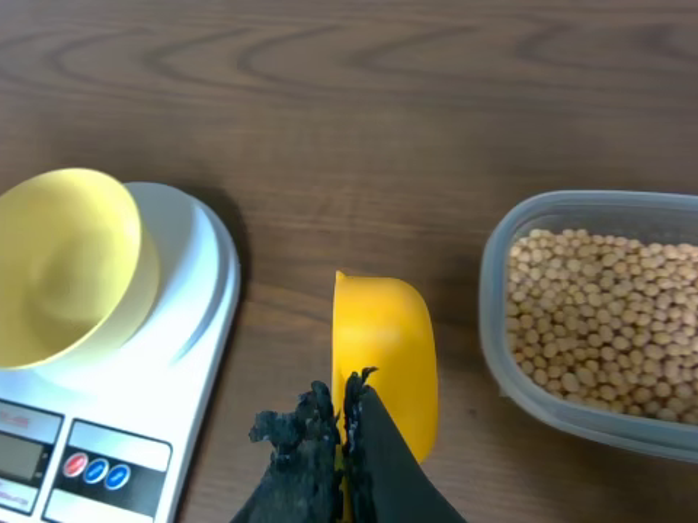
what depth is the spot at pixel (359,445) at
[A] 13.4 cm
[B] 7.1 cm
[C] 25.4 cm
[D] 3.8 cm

B

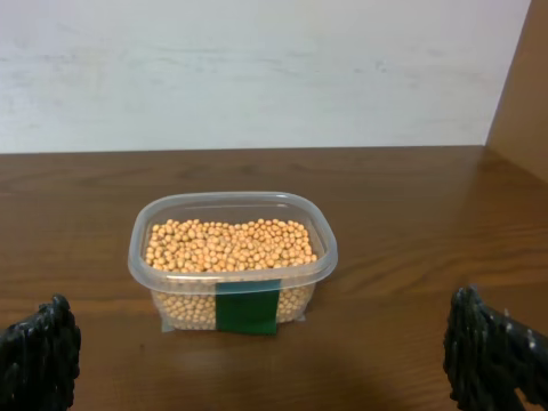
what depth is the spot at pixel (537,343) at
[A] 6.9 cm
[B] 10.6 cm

A

